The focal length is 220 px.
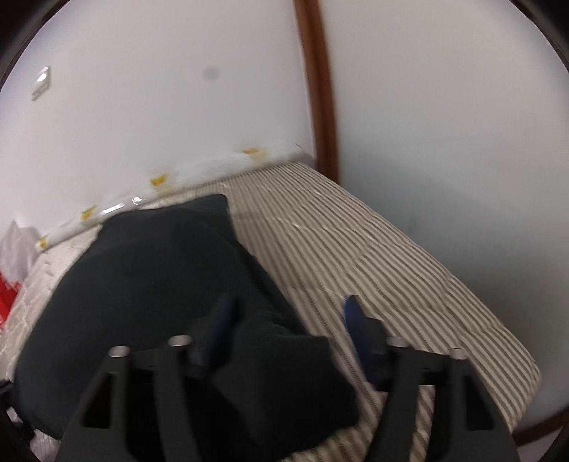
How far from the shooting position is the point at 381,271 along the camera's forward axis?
203 millimetres

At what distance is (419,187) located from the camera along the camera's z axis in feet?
1.178

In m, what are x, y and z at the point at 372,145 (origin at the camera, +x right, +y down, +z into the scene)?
(0.195, -0.221, 0.437)

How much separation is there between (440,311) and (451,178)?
0.247 meters

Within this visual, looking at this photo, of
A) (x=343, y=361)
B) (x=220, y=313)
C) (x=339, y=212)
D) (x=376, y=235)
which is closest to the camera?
(x=220, y=313)

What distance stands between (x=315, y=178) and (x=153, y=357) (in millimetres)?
395

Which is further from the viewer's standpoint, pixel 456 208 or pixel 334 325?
pixel 456 208

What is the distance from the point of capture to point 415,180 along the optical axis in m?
0.363

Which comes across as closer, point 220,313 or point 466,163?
point 220,313

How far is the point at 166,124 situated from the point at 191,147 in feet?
0.311

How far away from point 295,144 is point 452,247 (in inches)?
18.29

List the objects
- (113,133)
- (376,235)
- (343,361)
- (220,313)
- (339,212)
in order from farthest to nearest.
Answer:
1. (113,133)
2. (339,212)
3. (376,235)
4. (343,361)
5. (220,313)

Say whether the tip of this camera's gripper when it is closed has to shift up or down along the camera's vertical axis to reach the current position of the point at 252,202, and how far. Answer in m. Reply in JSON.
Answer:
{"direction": "up", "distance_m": 0.103}

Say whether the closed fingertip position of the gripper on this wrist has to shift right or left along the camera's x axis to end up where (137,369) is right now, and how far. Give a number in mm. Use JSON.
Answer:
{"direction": "left", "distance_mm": 56}

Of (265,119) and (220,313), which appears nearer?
(220,313)

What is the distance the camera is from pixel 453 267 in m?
0.331

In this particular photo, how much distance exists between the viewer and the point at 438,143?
272 millimetres

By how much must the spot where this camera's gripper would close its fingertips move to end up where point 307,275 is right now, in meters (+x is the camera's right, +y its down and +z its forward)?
(0.019, -0.004, 0.084)

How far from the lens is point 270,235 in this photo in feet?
0.905

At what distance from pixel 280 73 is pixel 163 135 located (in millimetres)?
334

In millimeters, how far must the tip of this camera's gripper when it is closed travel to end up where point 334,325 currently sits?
60

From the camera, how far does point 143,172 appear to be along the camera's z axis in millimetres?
473

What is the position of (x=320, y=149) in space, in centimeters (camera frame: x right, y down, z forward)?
(9.7, -26.7, 58.2)

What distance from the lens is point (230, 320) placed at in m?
0.097

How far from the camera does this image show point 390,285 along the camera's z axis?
188mm

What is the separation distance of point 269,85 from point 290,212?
1.239ft

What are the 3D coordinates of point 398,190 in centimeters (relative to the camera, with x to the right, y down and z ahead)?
(24.3, -11.2, 41.9)
